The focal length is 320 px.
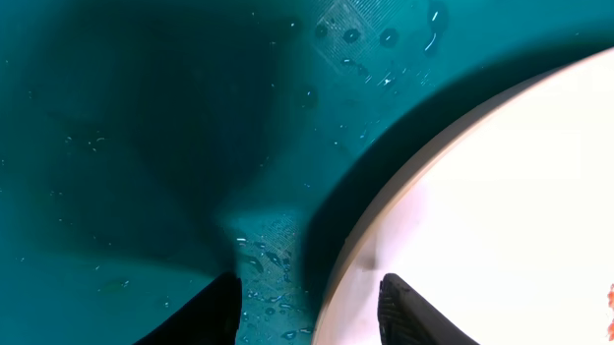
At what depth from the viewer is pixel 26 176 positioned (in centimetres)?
8.2

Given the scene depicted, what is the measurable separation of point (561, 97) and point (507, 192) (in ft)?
0.102

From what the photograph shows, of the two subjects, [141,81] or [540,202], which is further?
[540,202]

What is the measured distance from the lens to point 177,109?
0.266 feet

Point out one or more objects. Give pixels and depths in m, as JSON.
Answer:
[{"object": "wet tray", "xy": [142, 144], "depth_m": 0.083}, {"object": "plate", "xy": [506, 213], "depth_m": 0.103}]

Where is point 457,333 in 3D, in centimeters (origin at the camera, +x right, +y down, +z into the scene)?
(2.9, 3.1, 6.0)

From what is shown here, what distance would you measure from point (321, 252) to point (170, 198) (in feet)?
0.158

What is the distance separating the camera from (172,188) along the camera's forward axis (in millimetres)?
88

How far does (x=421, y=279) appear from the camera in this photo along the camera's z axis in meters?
0.106

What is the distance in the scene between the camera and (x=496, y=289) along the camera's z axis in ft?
0.376

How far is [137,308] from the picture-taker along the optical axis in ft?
0.333

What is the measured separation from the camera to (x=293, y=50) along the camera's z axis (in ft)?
0.261

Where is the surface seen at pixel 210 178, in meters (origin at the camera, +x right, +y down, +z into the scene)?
(-0.027, 0.002, 0.089)

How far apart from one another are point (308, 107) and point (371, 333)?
0.082m

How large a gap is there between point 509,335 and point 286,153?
0.117 m

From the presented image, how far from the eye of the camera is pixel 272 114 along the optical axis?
85 mm

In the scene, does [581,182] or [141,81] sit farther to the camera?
[581,182]

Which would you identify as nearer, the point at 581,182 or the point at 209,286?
the point at 209,286
